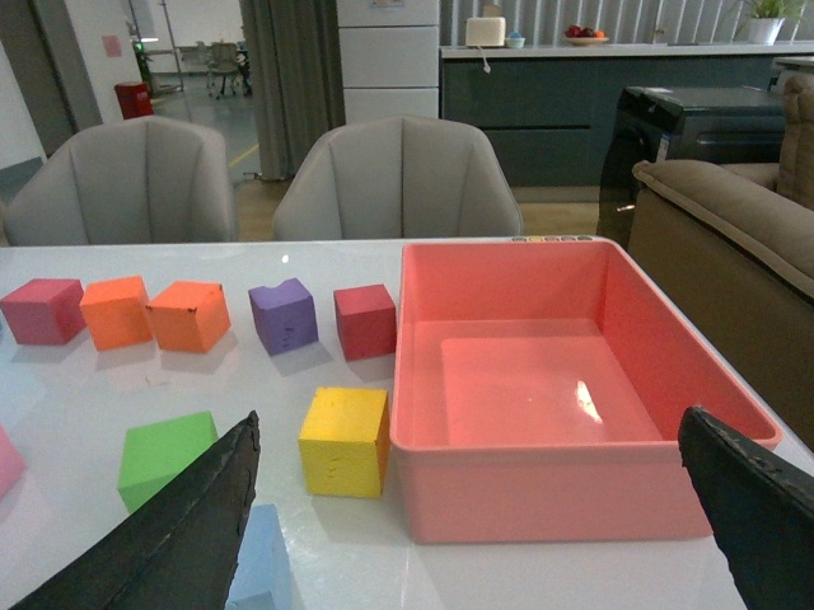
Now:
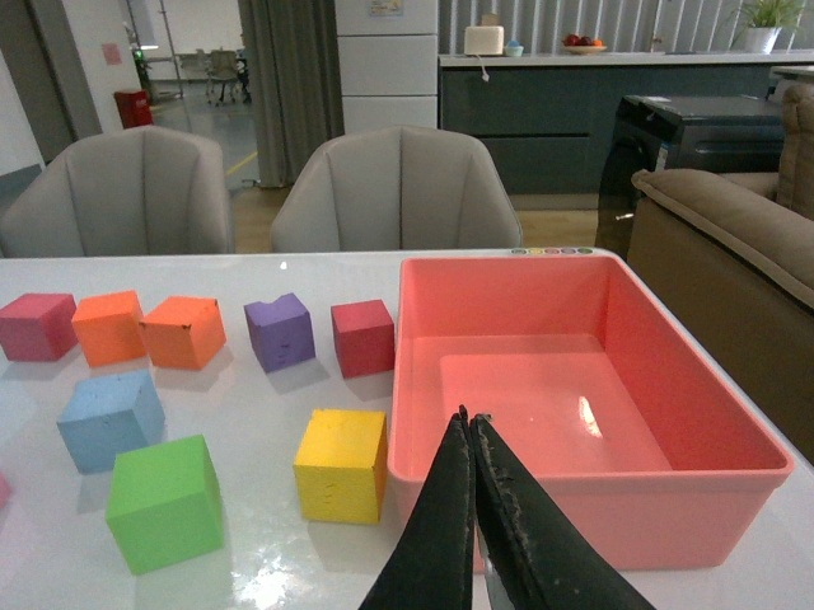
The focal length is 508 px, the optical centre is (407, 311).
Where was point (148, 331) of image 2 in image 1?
[154, 314]
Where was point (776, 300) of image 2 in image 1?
[774, 289]
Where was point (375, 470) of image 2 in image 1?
[378, 445]
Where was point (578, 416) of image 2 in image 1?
[575, 397]
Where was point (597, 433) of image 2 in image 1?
[593, 414]
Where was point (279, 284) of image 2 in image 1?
[282, 270]
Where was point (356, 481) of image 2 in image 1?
[359, 455]
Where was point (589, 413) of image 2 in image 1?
[586, 394]
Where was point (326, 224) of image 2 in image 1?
[328, 213]
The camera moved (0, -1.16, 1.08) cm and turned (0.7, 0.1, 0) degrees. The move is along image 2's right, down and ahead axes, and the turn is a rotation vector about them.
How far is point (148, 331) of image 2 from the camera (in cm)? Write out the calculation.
In image 1: (154, 314)
Lens distortion: small
With the camera's turn undone = (154, 314) rotated by (-0.7, -0.1, 0) degrees = (153, 320)
Disparity in y = 320 - 331 = -11 px
Pixels from centre = 320 - 311 = 9 px
Depth = (focal length · move down - pixels from centre · move ahead) / disparity = (508 · (-1.16) - 9 · 1.08) / (-11) = (-589.28 - 9.72) / (-11) = -599 / (-11) = 54.5 cm
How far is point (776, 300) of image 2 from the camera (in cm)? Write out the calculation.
In image 1: (774, 289)
Lens distortion: small
With the camera's turn undone = (774, 289) rotated by (-0.7, -0.1, 0) degrees = (772, 295)
Disparity in y = 295 - 300 = -5 px, too small to triangulate
Depth by eye ≈ 106.5 cm
